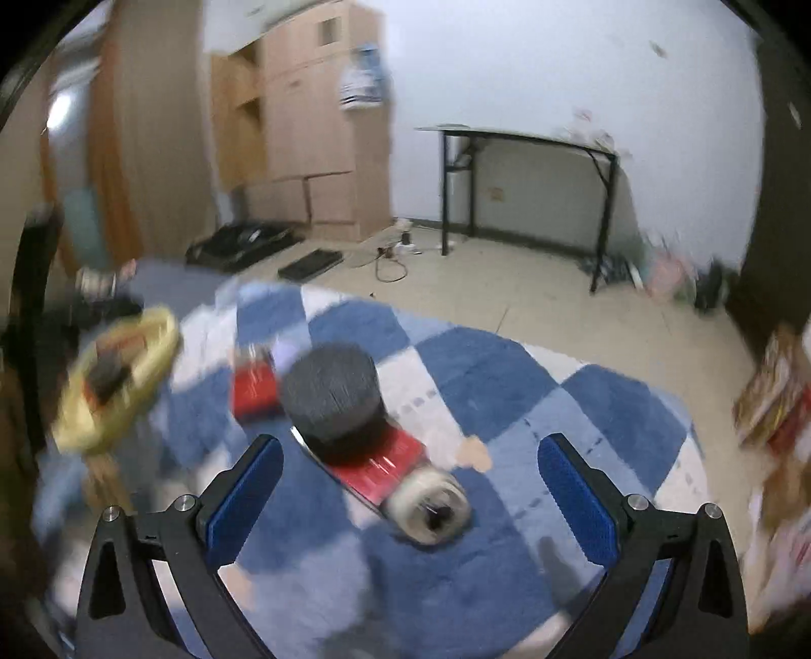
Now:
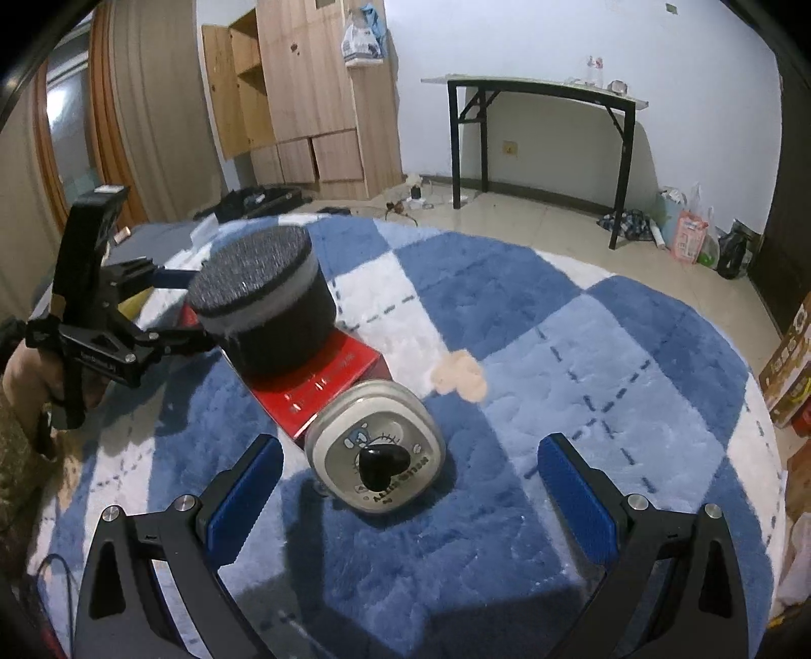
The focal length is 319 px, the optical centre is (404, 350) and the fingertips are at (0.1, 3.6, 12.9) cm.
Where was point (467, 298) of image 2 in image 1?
[475, 395]
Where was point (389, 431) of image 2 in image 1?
[442, 498]
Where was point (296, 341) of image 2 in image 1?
[363, 437]
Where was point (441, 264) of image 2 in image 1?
[454, 362]
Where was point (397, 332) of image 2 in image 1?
[427, 422]
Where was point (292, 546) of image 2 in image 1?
[373, 570]
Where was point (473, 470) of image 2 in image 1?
[486, 514]
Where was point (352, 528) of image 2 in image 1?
[411, 554]
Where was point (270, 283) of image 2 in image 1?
[354, 404]
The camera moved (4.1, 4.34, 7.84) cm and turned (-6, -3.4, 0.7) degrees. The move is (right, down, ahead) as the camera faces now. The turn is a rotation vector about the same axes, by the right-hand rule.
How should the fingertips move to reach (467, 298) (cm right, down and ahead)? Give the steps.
In image 1: (475, 395)
Lens distortion: small
With the camera's turn undone = (475, 395) rotated by (6, 3.4, -0.7) degrees = (495, 361)
Parallax in y = 361 - 298 = 63 px
Pixels from centre = 361 - 350 = 11 px
Depth = (focal length × move down - pixels from centre × move ahead) / parallax = (319 × 4.34 - 11 × 7.84) / 63 = (1384.46 - 86.24) / 63 = 1298.22 / 63 = 20.6 cm
Right of the camera ≈ 4.2 cm
Down from the camera ≈ -3.4 cm
Offset = (right, down, depth) - fingertips = (4.2, -3.4, 20.6) - (0.1, 3.6, 12.9) = (4.1, -7.0, 7.7) cm
Between the fingers? no
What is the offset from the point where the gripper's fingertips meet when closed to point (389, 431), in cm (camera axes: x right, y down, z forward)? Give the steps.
In image 1: (442, 498)
Lens distortion: too large to triangulate
Depth ≈ 10.9 cm
Right of the camera = (x - centre x) × depth / focal length = (389 - 404) × 10.9 / 319 = -0.5 cm
Down from the camera = (y - centre y) × depth / focal length = (431 - 350) × 10.9 / 319 = 2.8 cm
Offset = (right, down, depth) - fingertips = (-0.5, 2.8, 10.9) - (0.1, 3.6, 12.9) = (-0.6, -0.8, -2.0) cm
Between the fingers? maybe
